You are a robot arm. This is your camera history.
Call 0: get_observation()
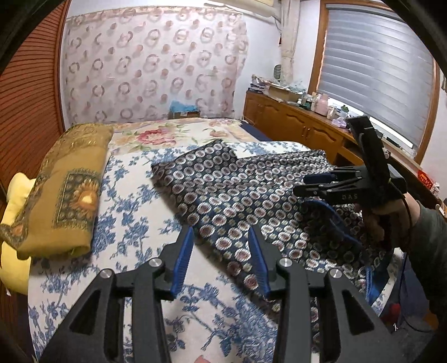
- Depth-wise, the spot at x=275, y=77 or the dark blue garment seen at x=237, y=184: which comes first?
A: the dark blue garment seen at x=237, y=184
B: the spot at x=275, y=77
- A
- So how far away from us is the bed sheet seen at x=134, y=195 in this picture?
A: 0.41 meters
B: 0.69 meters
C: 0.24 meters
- C
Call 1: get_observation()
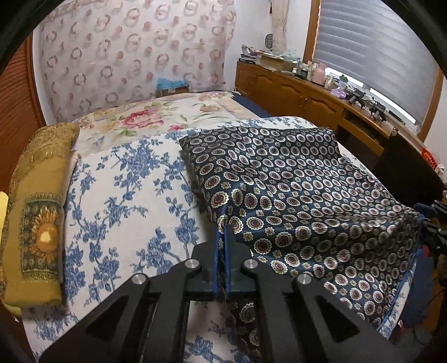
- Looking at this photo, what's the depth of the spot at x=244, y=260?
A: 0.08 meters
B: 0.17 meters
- A
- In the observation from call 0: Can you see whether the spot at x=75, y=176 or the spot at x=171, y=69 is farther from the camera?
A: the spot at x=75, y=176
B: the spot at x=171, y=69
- B
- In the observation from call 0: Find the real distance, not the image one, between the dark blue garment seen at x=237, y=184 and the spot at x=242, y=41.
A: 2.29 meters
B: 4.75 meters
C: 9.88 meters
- A
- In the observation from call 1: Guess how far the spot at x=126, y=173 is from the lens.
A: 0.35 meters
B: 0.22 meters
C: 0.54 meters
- B
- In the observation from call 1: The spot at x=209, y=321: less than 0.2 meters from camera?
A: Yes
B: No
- A
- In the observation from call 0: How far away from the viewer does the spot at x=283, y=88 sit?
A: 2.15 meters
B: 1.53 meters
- B
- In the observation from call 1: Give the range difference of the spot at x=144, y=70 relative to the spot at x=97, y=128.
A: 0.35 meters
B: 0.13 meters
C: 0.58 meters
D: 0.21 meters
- C
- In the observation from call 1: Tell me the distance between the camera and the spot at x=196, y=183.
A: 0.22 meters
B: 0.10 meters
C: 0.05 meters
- A
